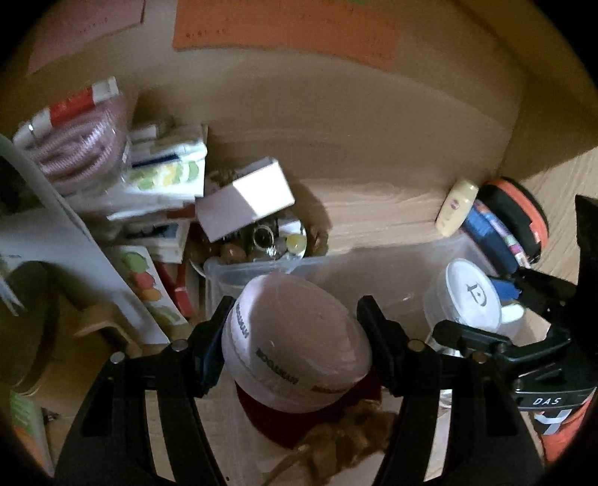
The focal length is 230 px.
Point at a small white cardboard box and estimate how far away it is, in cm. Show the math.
Location: (244, 200)
Edges: (233, 180), (252, 223)
Size in pixels = √((252 - 233)² + (223 - 180)²) = 47 px
Physical size ≈ 3.4 cm
Distance from the camera = focal length · physical size / size in pixels = 230 · 3.4 / 47 = 16.6 cm
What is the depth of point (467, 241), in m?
0.201
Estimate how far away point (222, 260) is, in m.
0.166
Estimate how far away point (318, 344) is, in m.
0.071
